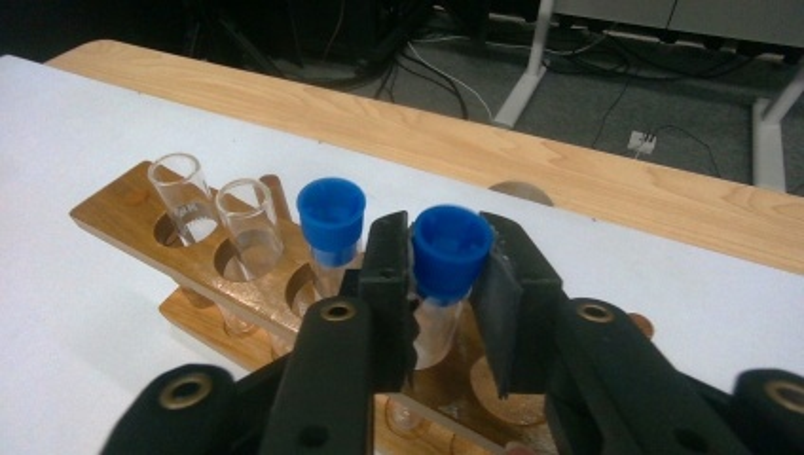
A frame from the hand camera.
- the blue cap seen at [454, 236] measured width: 1.3 cm
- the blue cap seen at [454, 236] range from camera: 8.3 cm
